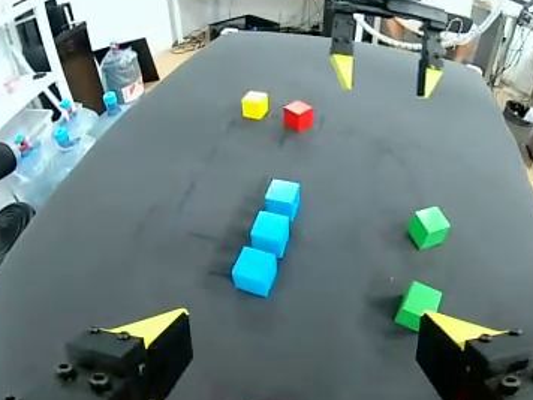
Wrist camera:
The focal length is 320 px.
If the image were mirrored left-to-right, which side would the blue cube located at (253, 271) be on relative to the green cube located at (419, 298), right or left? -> right
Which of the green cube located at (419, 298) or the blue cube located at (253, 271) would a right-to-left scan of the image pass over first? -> the green cube
